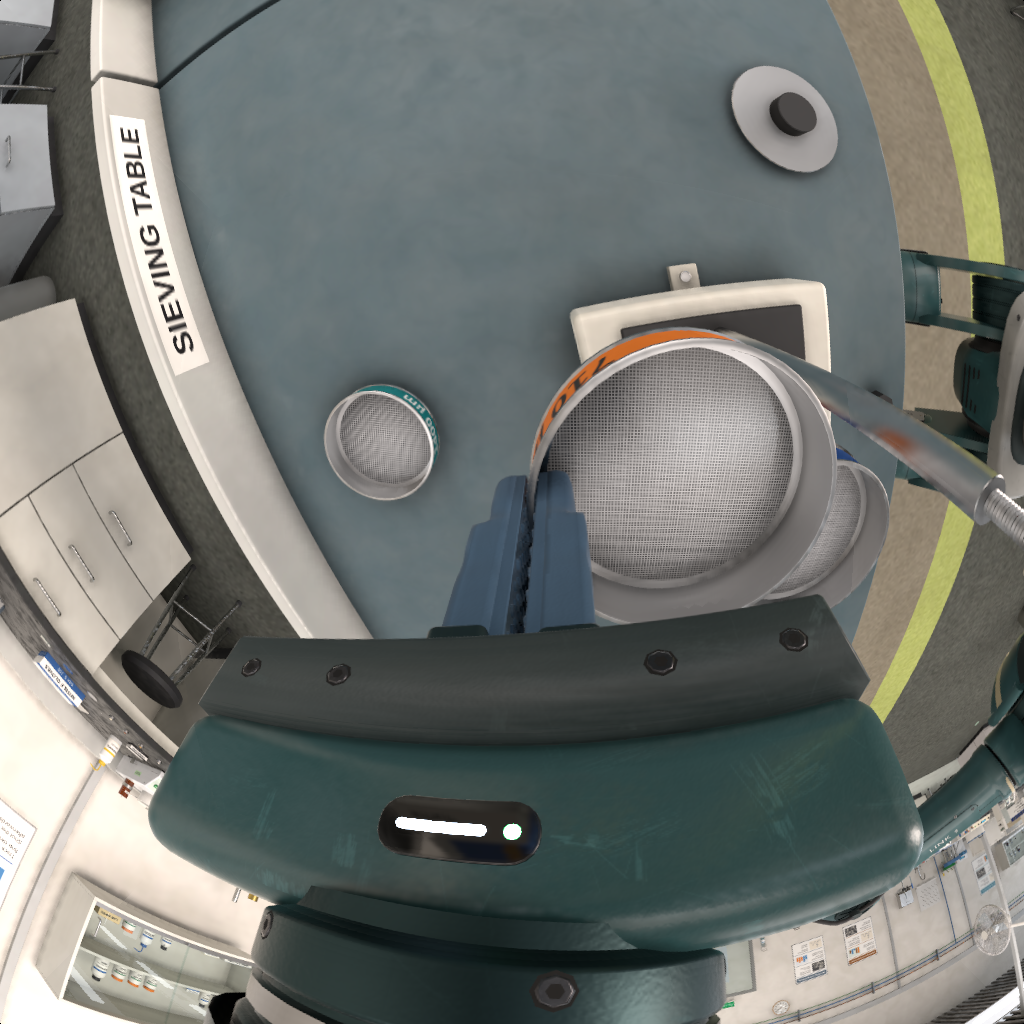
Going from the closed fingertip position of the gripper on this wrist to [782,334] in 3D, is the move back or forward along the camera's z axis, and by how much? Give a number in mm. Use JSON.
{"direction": "forward", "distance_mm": 99}

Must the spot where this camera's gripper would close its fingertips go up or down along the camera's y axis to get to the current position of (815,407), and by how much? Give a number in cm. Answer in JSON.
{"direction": "up", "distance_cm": 2.6}

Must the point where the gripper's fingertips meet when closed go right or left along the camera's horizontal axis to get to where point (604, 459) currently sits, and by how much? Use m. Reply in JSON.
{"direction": "right", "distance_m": 0.023}

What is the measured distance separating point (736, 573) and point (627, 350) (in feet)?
0.338

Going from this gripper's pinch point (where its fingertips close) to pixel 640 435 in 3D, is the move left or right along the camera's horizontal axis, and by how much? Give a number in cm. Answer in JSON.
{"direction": "right", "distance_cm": 3.4}

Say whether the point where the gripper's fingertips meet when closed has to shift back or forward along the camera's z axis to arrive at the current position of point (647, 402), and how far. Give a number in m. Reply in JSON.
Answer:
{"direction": "back", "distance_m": 0.018}

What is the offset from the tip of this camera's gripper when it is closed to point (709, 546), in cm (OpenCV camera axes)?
(7.0, 1.9, 0.9)

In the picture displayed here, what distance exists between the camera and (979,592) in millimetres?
1331

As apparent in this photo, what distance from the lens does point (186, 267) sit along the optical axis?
296mm

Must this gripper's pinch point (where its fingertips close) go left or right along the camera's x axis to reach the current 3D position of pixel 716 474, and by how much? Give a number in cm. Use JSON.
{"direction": "right", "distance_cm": 6.5}

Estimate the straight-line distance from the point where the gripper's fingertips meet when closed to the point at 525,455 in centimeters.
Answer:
25.0

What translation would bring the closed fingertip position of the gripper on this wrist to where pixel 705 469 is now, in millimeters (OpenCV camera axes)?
(60, -10, -8)

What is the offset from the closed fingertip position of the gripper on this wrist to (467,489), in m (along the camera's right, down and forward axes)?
(-0.052, -0.017, 0.269)

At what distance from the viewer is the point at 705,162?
247 mm

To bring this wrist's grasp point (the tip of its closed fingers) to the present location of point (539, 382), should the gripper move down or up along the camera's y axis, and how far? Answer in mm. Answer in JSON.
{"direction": "up", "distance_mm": 106}

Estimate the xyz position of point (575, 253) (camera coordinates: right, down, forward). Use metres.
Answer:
(0.051, -0.206, 0.303)

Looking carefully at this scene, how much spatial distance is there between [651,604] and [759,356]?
0.336 ft

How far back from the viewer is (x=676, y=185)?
26.2 cm

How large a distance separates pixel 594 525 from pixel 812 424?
0.087 metres

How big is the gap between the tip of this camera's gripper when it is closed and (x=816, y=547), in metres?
0.182
